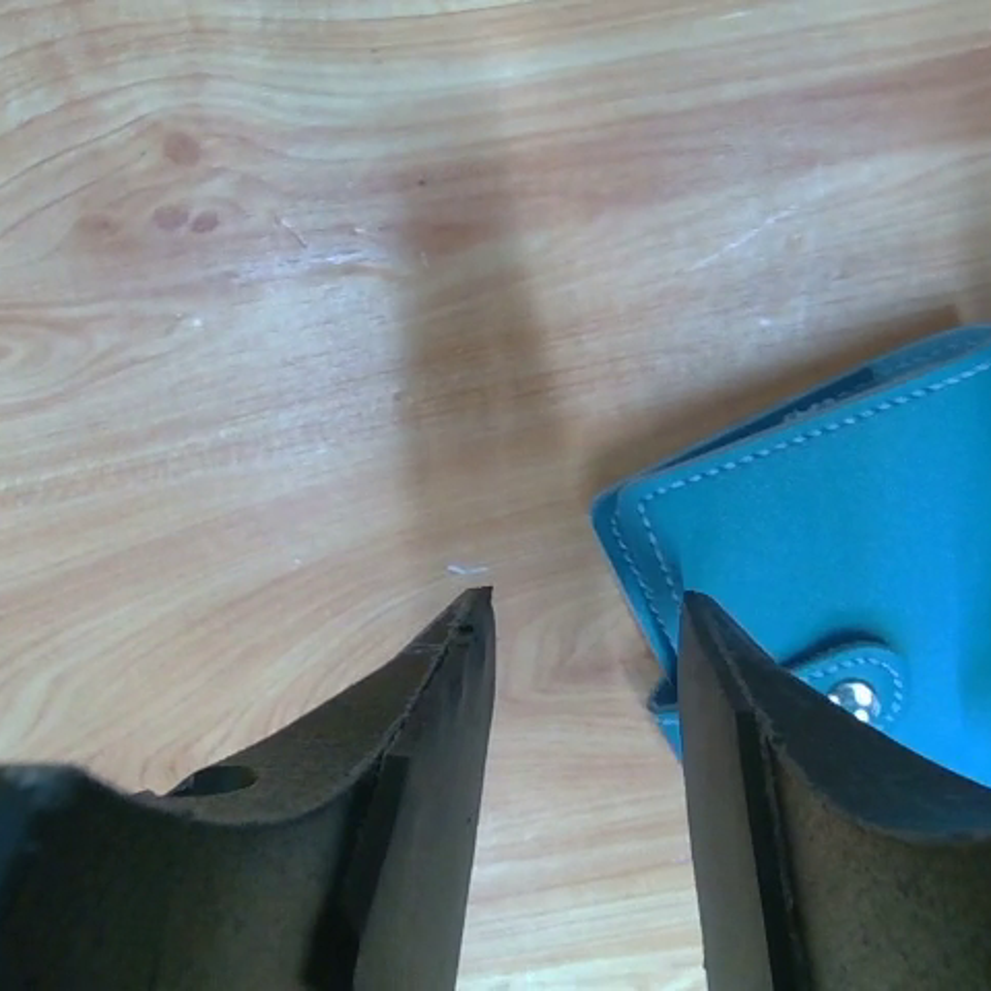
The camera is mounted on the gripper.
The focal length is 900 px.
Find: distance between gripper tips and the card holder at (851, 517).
Approx. 4.8 centimetres

